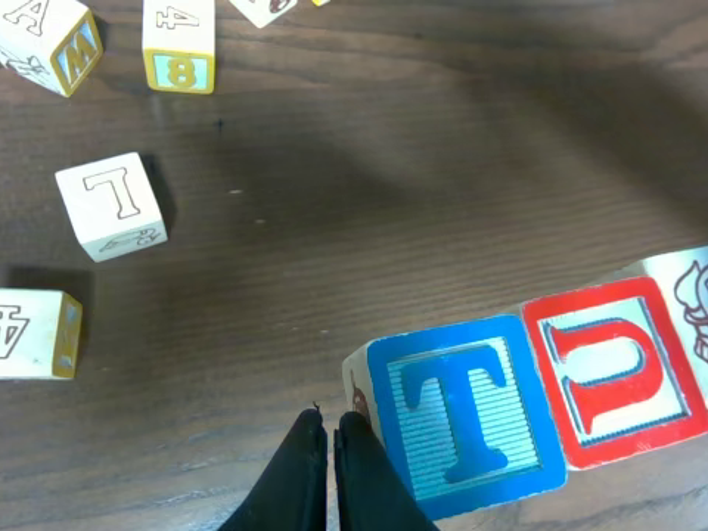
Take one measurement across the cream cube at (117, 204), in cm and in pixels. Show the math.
Actual size ≈ 3.0 cm
Edges: (71, 220), (152, 193)
Size in pixels = √((152 - 71)² + (220 - 193)²) = 85 px
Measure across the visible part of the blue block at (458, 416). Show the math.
Actual size ≈ 2.9 cm
Edges: (384, 435), (544, 396)
Size in pixels = √((544 - 384)² + (435 - 396)²) = 165 px
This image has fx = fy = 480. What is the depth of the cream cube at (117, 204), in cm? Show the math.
Depth = focal length · actual size / size in pixels = 480 · 3.0 / 85 = 16.9 cm
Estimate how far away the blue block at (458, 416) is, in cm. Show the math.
Depth = focal length · actual size / size in pixels = 480 · 2.9 / 165 = 8.4 cm
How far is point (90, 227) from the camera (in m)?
0.17
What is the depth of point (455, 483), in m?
0.08
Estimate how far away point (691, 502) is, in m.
0.24
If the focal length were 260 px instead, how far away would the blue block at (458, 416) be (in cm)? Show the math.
Depth = focal length · actual size / size in pixels = 260 · 2.9 / 165 = 4.6 cm
